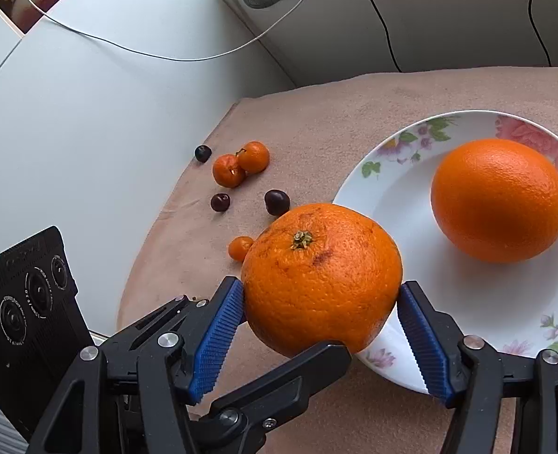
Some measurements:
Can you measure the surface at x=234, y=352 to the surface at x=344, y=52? 47.4 cm
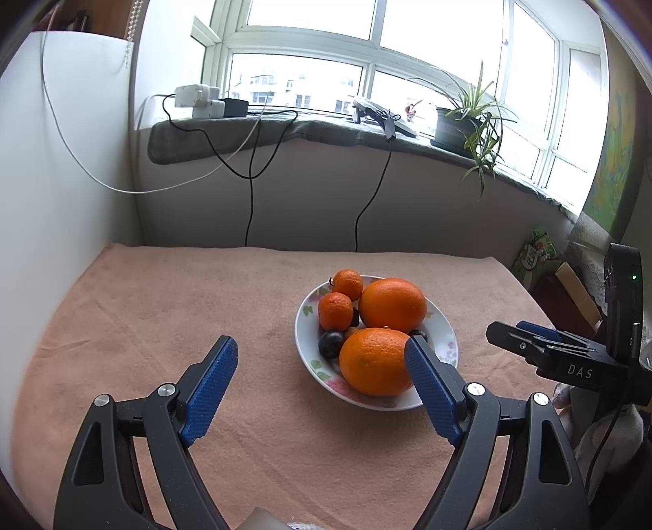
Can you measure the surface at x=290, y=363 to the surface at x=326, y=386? 5.8 cm
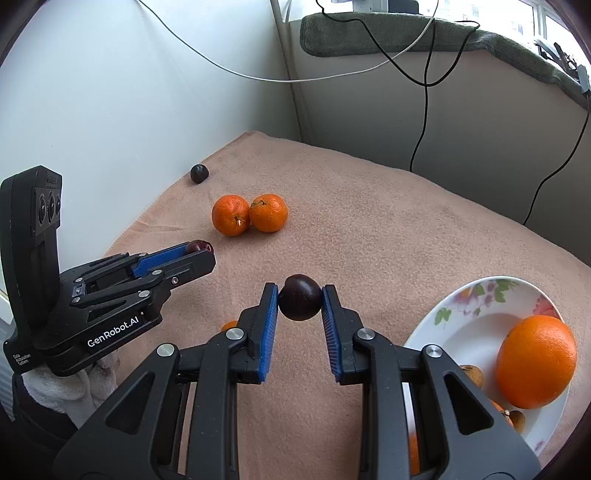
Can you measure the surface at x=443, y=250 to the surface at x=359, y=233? 8.1 cm
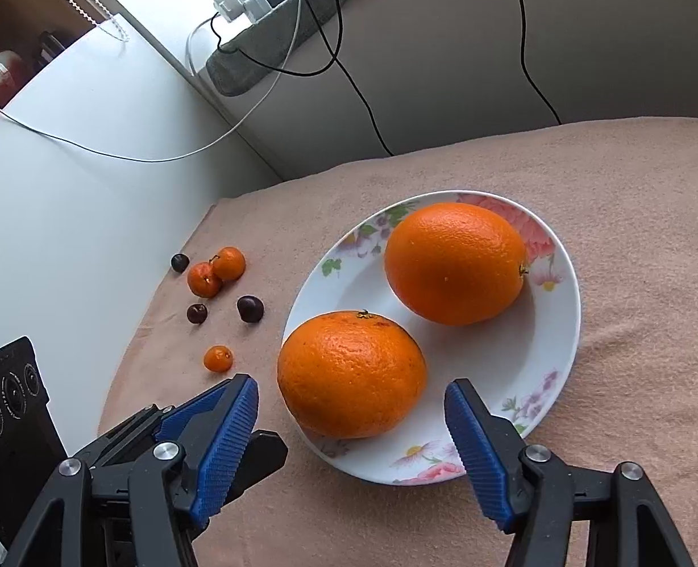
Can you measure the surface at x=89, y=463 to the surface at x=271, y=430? 12.9 cm
